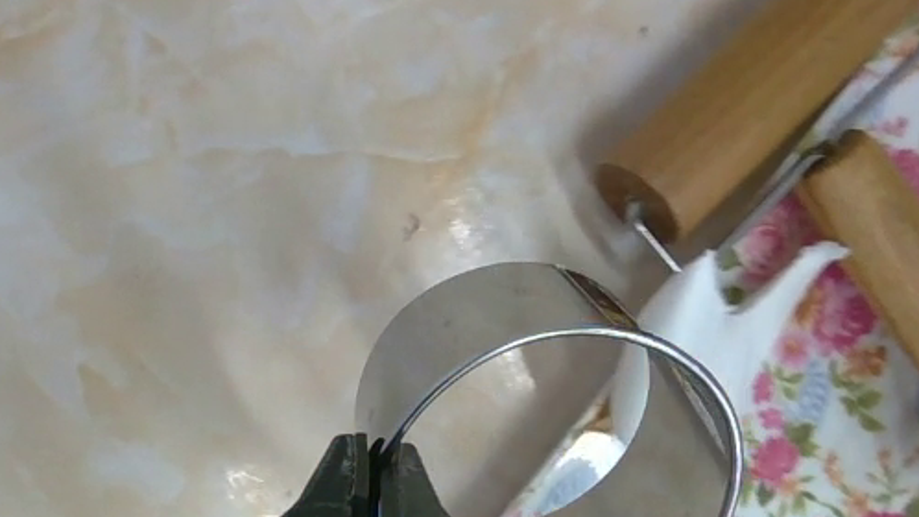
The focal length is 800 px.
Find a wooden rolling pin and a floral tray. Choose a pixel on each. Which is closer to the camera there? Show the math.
Wooden rolling pin: pixel (792, 56), depth ≈ 20.3 cm
Floral tray: pixel (851, 425), depth ≈ 25.9 cm
Compare the depths: 20.3 < 25.9
Closer to the camera: wooden rolling pin
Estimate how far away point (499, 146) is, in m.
0.217
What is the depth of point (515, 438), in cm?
23.2
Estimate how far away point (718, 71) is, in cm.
20.3
